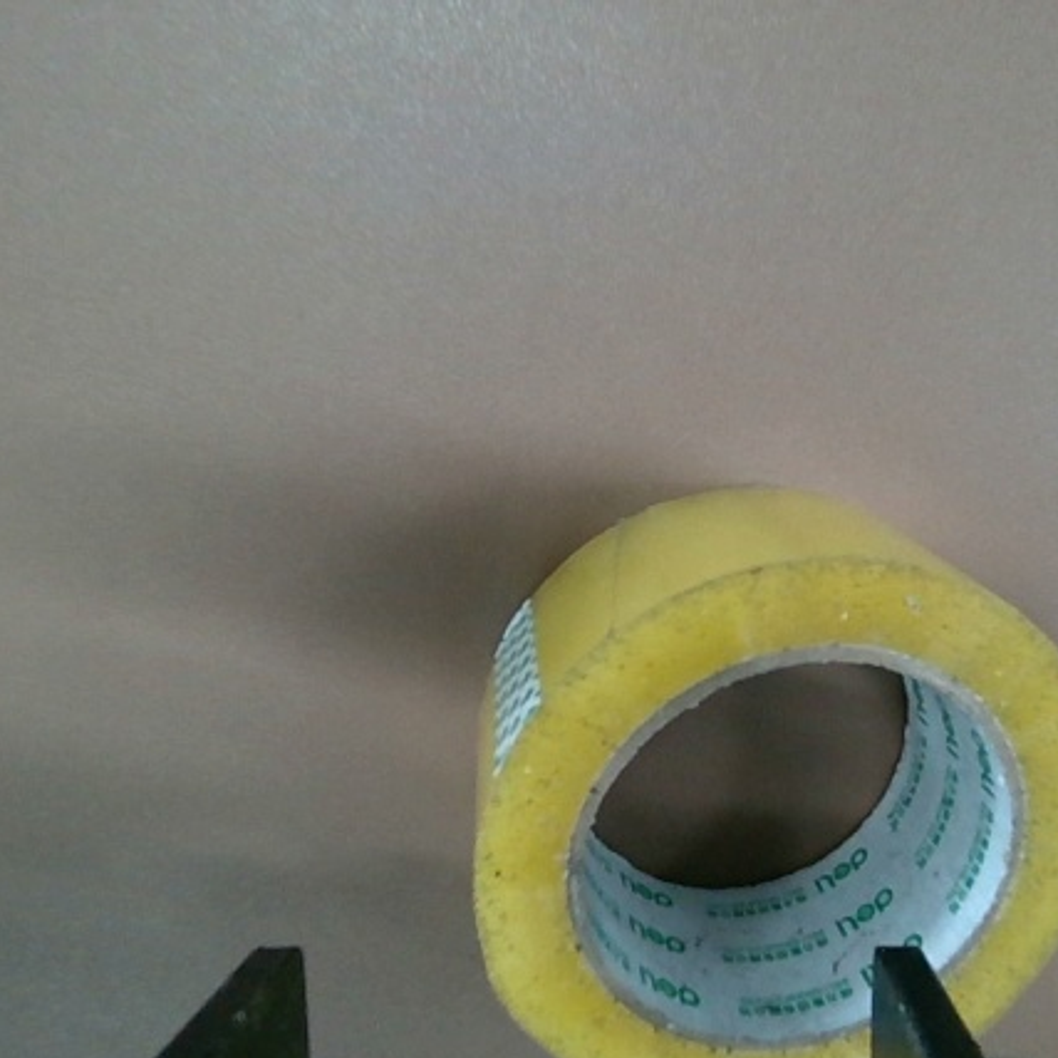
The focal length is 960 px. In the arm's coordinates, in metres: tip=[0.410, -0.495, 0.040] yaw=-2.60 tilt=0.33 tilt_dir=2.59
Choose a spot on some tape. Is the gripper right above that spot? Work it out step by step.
Tape: pixel (707, 1002)
Where the gripper would land: (591, 968)
Offset right in the picture: about 0.021 m
Offset up in the picture: about -0.015 m
Picture right, in the arm's axes = (cos(yaw), sin(yaw)) = (cos(-2.60), sin(-2.60)) = (-0.857, -0.516)
Picture up, in the arm's axes = (-sin(yaw), cos(yaw)) = (0.516, -0.857)
Move = offset right * picture right + offset up * picture up = 0.021 * (-0.857, -0.516) + (-0.015) * (0.516, -0.857) = (-0.026, 0.002) m
Goal = tip + move = (0.410, -0.495) + (-0.026, 0.002) = (0.384, -0.493) m
Distance to move = sqrt((-0.026)^2 + 0.002^2) = 0.026 m
Lined up (within 0.02 m)? 0.026 >= 0.02, so no
